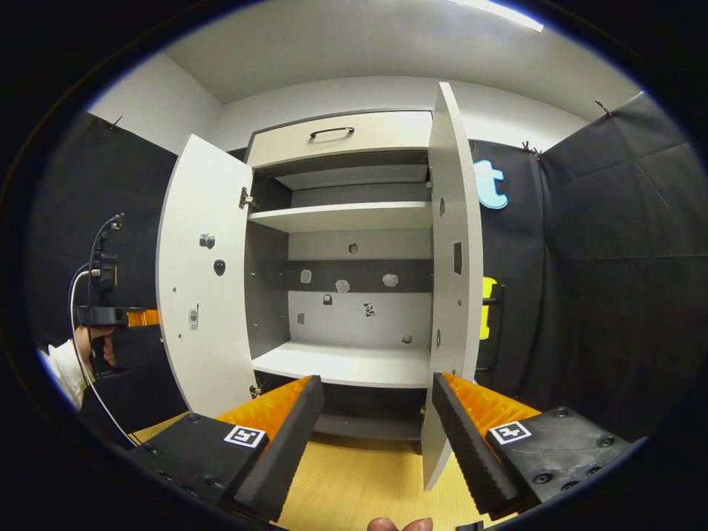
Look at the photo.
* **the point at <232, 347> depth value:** 24.3 cm
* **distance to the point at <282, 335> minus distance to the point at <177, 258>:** 19.4 cm
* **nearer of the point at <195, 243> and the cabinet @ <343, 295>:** the point at <195, 243>
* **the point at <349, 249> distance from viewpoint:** 37.4 cm
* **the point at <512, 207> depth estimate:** 41.1 cm
